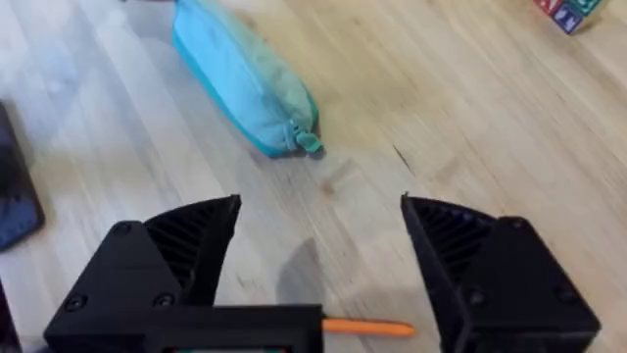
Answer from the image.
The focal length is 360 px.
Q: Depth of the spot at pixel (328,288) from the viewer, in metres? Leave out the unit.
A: 0.354
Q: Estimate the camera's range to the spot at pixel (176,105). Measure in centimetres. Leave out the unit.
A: 43.0
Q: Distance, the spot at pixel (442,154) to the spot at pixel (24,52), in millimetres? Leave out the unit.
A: 558
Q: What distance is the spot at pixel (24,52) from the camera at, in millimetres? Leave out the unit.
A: 485
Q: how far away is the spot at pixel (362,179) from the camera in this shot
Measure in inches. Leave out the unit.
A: 14.9
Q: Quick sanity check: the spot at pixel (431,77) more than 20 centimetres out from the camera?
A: Yes.
